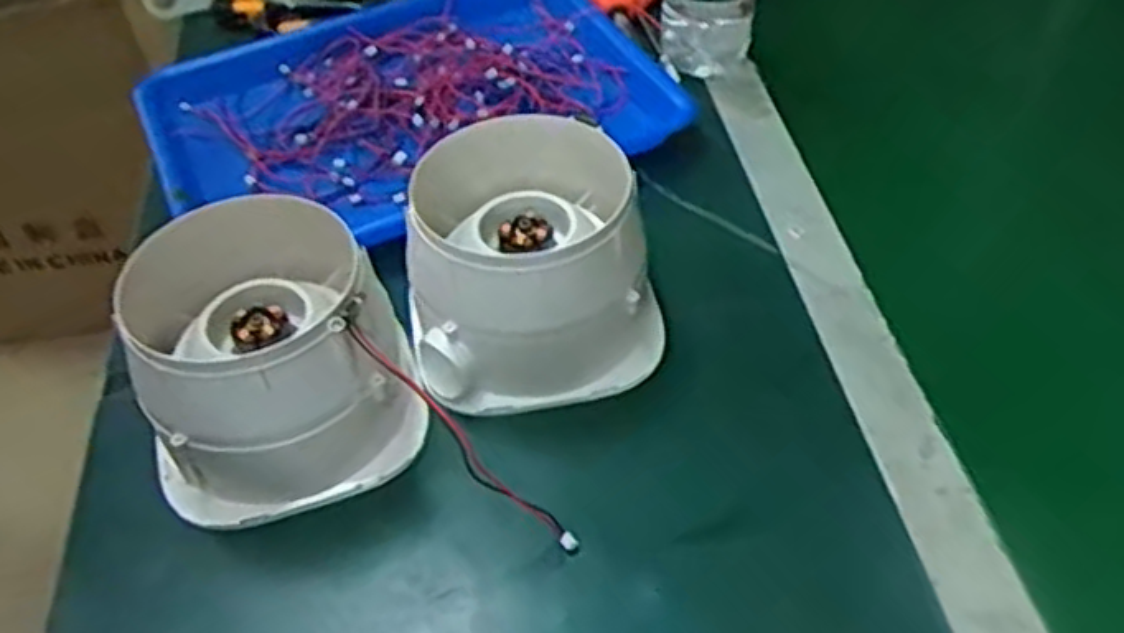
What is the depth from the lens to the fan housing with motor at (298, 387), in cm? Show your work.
Edge pixels: (217, 201), (314, 508)
Physical size parallel to the image plane ≈ 16.3 cm
Size in the image = √((314 - 217)² + (508 - 201)²) = 322 px
Focal length ≈ 1000 px
Depth = focal length × physical size / size in the image = 1000 × 16.3 / 322 = 50.6 cm
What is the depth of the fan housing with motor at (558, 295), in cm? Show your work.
Edge pixels: (535, 114), (535, 410)
Physical size parallel to the image plane ≈ 16.0 cm
Size in the image = 410 - 114 = 296 px
Depth = focal length × physical size / size in the image = 1000 × 16.0 / 296 = 54.1 cm
